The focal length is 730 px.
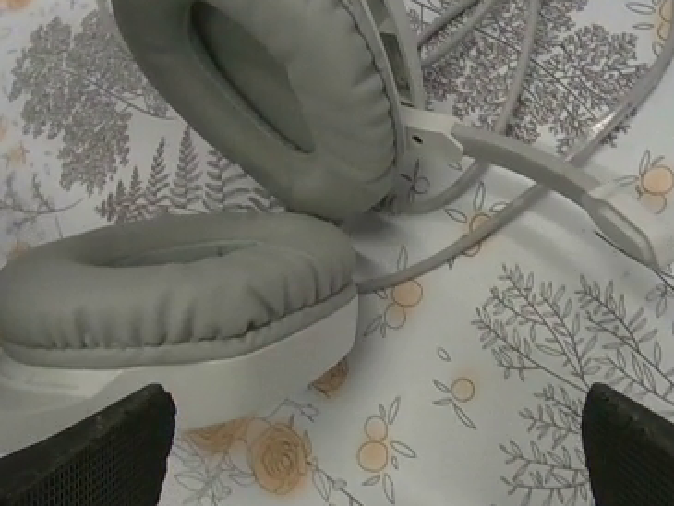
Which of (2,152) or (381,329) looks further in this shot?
(2,152)

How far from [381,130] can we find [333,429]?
11.5 centimetres

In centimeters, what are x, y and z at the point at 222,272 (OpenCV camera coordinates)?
(-3.3, 0.6, 21.2)

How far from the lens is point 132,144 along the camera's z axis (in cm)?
38.3

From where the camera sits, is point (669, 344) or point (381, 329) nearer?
point (669, 344)

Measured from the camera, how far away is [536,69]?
10.42 inches

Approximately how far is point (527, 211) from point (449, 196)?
0.103ft

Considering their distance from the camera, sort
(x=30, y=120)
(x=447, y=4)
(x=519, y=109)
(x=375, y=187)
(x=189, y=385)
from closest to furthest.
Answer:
(x=189, y=385)
(x=375, y=187)
(x=519, y=109)
(x=447, y=4)
(x=30, y=120)

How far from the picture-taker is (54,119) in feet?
1.403

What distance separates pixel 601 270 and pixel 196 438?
179 mm

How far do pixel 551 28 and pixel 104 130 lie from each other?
242 mm

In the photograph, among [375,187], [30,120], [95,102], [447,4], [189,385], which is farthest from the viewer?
[30,120]

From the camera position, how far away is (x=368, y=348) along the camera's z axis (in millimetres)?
272

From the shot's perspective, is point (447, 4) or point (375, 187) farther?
point (447, 4)

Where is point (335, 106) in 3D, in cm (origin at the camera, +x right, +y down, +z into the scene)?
(0.0, -4.2, 21.5)

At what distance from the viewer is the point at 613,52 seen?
9.81 inches

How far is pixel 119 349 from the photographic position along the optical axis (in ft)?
0.683

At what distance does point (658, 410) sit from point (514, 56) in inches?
5.44

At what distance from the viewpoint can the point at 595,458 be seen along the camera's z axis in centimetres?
13.4

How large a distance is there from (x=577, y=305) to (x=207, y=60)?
5.80 inches

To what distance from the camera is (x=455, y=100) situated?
28.0cm

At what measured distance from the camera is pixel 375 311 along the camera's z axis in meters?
0.275

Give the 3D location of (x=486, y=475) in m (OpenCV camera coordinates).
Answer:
(0.050, 0.074, 0.233)
